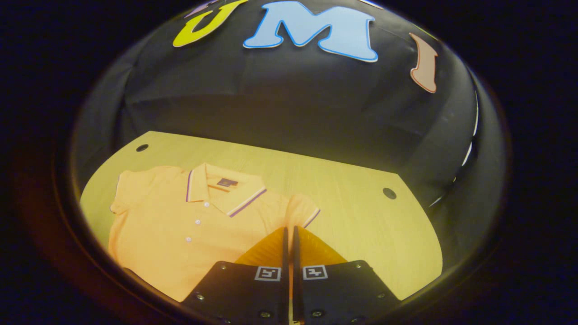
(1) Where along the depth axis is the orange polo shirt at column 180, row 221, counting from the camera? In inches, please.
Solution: 6.6 inches.
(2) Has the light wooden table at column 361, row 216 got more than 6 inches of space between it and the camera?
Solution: Yes.
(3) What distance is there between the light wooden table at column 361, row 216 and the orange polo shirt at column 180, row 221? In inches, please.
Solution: 13.2 inches.
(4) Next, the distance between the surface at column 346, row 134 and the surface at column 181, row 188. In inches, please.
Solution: 17.3 inches.
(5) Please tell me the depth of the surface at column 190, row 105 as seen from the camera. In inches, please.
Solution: 13.4 inches.
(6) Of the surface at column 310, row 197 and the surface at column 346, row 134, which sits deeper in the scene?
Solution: The surface at column 346, row 134.
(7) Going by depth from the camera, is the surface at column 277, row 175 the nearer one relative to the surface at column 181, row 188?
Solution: No.
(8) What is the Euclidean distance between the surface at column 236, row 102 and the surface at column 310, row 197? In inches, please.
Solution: 13.1 inches.
